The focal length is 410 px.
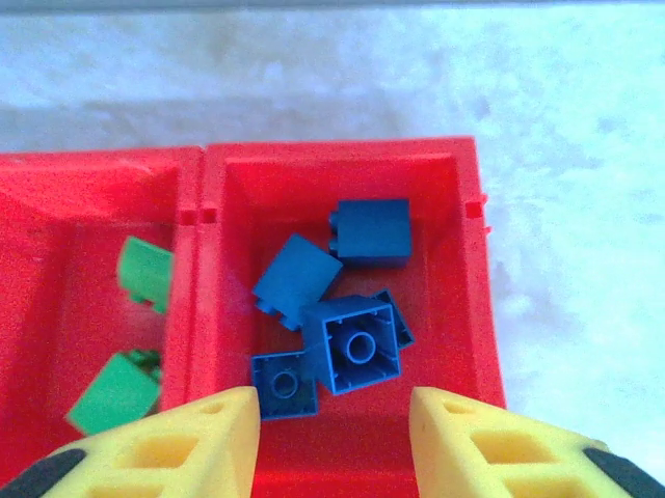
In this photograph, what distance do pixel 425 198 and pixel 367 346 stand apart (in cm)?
8.8

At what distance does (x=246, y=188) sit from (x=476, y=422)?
0.528 feet

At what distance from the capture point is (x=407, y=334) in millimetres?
209

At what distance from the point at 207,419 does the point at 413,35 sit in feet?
0.953

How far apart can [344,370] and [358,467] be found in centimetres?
7.4

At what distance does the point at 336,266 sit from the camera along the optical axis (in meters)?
0.211

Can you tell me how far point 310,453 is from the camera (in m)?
0.218

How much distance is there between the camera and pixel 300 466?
0.216 metres

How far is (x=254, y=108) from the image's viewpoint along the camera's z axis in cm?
27.7

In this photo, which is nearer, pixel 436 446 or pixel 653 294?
pixel 436 446

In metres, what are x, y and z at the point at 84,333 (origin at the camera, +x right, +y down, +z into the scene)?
(-0.146, 0.047, 0.239)

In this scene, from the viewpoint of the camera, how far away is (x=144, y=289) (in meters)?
0.223

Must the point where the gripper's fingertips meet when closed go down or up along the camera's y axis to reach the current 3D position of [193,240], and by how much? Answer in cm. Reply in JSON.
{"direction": "up", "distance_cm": 4.1}

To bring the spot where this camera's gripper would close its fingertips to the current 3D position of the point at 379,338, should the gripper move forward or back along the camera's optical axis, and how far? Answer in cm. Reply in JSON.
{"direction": "forward", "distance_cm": 9.0}

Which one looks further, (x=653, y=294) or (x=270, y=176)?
(x=653, y=294)

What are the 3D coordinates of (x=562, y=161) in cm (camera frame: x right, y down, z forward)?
(14.5, -5.8, 25.6)

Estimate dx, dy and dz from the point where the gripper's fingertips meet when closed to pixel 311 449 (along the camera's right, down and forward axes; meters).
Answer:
(-0.012, 0.070, 0.125)

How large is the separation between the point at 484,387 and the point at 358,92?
0.673 feet

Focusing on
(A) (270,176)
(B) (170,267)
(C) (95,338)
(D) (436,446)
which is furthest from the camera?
(C) (95,338)

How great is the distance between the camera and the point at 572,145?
25.9 cm

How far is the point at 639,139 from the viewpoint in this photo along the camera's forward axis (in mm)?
258

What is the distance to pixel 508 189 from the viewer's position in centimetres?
25.3

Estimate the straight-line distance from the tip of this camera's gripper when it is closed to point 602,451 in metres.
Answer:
0.051

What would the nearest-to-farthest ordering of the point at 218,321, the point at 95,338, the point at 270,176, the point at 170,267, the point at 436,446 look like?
the point at 436,446 → the point at 218,321 → the point at 270,176 → the point at 170,267 → the point at 95,338

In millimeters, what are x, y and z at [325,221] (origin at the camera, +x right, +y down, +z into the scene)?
(-4, -19, 250)

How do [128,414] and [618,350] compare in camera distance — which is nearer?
[128,414]

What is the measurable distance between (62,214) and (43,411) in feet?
0.365
